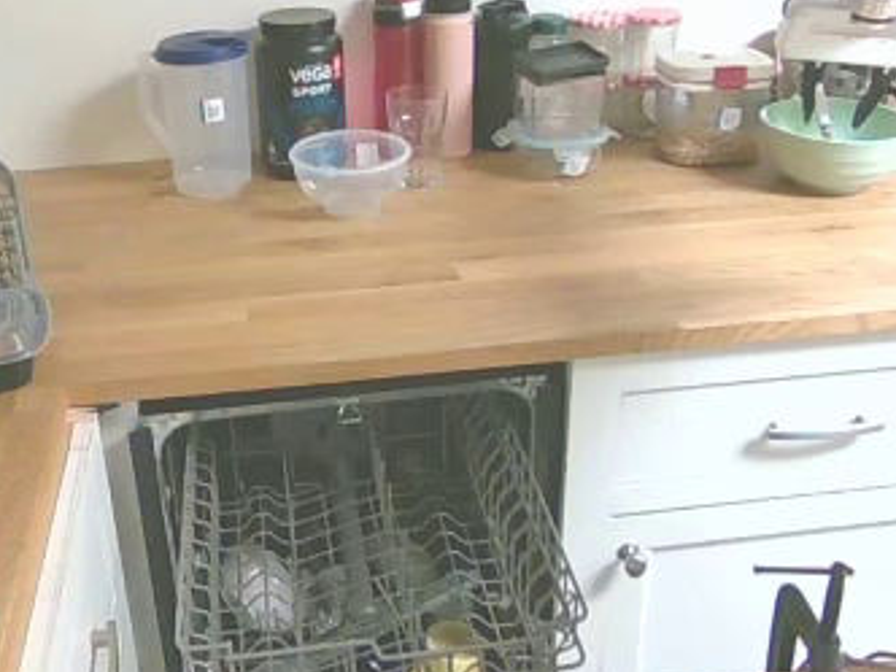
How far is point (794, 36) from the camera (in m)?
1.369
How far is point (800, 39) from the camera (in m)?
1.370
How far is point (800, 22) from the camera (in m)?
1.359
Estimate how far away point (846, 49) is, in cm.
136.7
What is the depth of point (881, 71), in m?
1.382
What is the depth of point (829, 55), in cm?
137.5
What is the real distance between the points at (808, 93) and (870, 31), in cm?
10.7
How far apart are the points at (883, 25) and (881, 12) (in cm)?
4.4
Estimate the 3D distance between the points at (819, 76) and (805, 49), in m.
0.049
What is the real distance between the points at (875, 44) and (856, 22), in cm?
3.9
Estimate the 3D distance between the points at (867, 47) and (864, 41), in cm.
0.9
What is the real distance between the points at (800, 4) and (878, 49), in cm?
11.7
